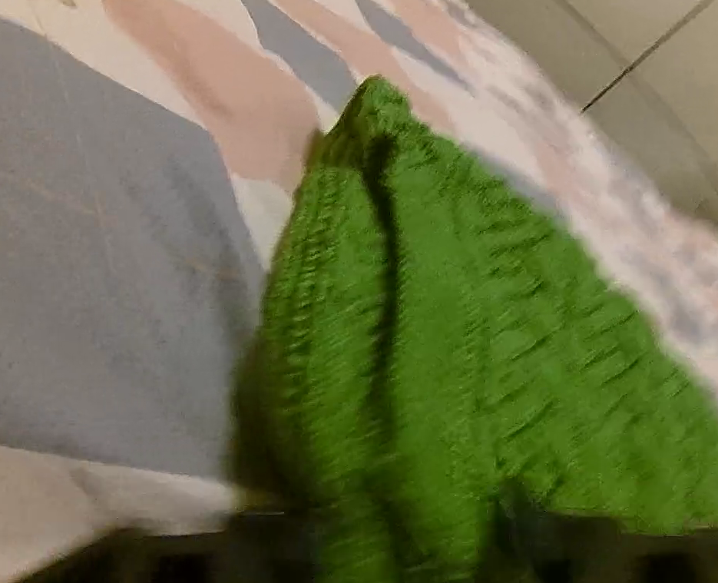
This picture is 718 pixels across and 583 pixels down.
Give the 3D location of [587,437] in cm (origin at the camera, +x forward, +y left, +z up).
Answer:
(21.7, -9.4, -6.0)

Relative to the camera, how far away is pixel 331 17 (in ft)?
1.60

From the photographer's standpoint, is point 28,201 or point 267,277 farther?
point 267,277

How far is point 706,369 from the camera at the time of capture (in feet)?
1.98

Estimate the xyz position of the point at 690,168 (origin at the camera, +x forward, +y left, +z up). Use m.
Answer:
(2.119, -1.404, 0.566)

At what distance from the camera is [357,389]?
0.15 meters

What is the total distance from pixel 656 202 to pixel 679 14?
1271 mm

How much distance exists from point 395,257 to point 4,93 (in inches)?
5.50

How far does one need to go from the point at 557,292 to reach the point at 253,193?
0.16 metres

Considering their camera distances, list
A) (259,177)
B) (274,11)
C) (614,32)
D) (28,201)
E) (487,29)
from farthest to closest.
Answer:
(614,32) → (487,29) → (274,11) → (259,177) → (28,201)

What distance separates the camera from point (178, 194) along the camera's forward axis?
0.534 feet

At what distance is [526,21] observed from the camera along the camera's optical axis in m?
2.01

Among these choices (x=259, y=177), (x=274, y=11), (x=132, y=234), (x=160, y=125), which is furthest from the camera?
(x=274, y=11)

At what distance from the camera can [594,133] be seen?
119.3 cm

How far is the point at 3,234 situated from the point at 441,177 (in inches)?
7.85

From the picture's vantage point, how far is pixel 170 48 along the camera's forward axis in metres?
0.23

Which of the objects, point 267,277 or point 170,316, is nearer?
point 170,316

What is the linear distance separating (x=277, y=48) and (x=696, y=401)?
34.7 cm

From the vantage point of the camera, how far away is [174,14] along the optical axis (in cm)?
25.1

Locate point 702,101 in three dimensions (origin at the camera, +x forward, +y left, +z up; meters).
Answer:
(1.960, -1.385, 0.829)

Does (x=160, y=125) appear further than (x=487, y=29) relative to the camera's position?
No

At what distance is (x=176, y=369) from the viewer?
0.428 ft

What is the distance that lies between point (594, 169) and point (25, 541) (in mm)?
941
